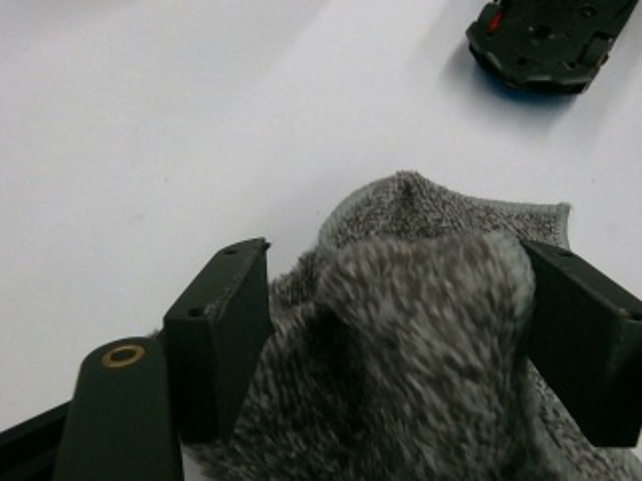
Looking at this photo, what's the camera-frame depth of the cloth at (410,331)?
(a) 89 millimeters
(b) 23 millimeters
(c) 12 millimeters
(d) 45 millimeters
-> a
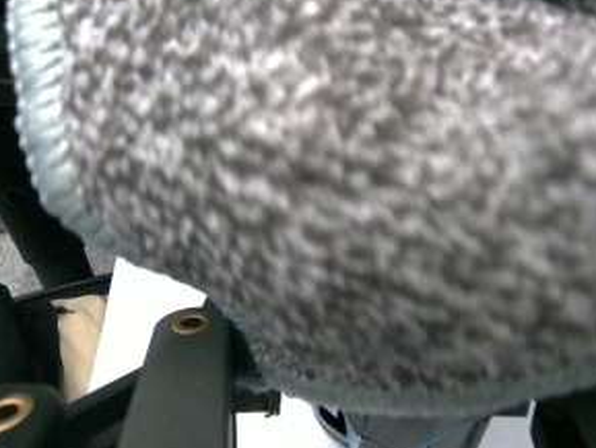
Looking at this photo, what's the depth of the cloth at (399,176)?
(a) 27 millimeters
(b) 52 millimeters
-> b
